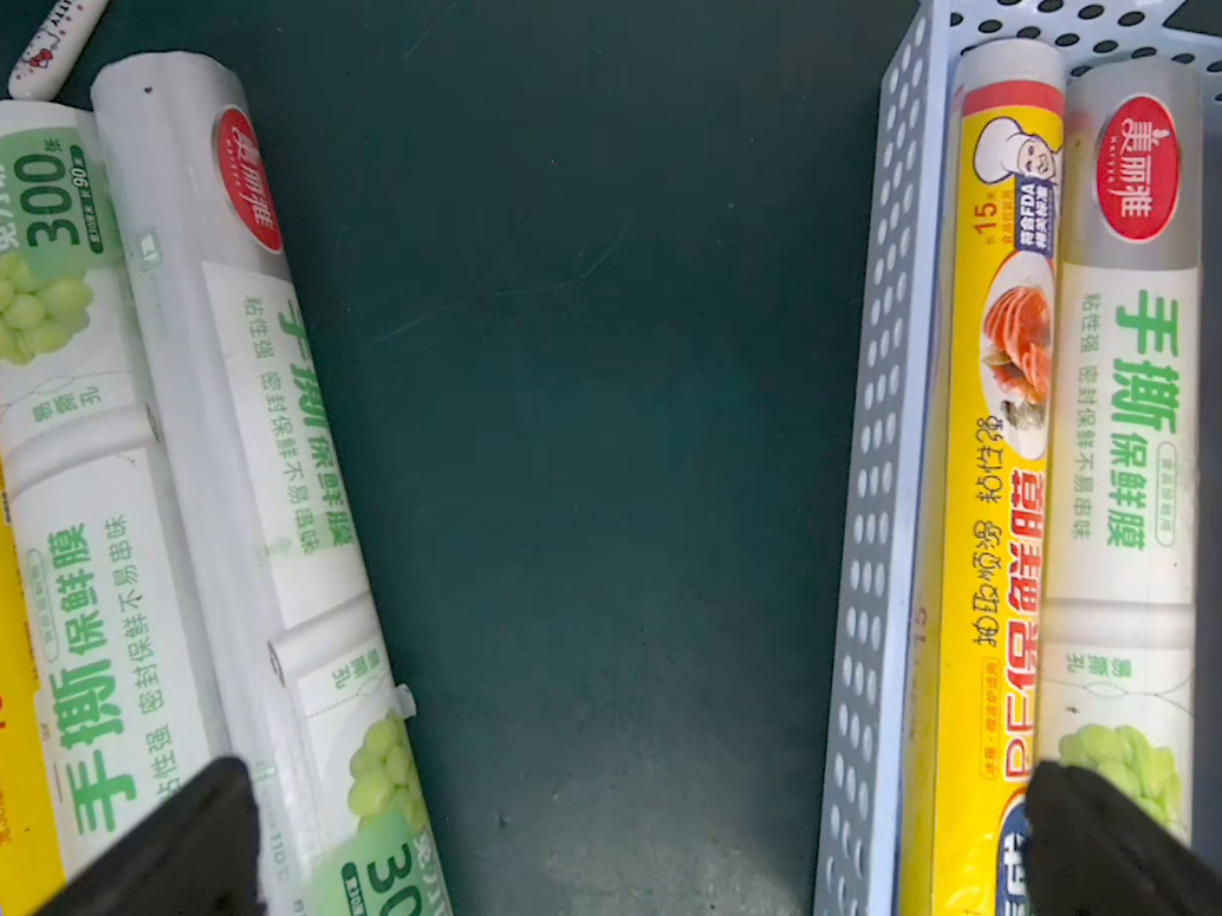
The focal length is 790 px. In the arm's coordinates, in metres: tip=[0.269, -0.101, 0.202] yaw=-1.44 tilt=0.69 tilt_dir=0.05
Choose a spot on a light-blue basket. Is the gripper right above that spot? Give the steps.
Light-blue basket: pixel (875, 411)
Going straight down, the gripper lands at: (622, 649)
Offset right in the image ≈ 0.085 m
Offset up in the image ≈ 0.074 m
Image right, in the arm's axes = (cos(yaw), sin(yaw)) = (cos(-1.44), sin(-1.44)) = (0.130, -0.991)
Image up, in the arm's axes = (-sin(yaw), cos(yaw)) = (0.991, 0.130)
Move = offset right × image right + offset up × image up = 0.085 × (0.130, -0.991) + 0.074 × (0.991, 0.130) = (0.084, -0.075) m
Target = tip + move = (0.269, -0.101) + (0.084, -0.075) = (0.353, -0.176) m
Length of the move = √(0.084² + (-0.075)²) = 0.113 m
Lined up (within 0.02 m)? 0.113 ≥ 0.02, so no
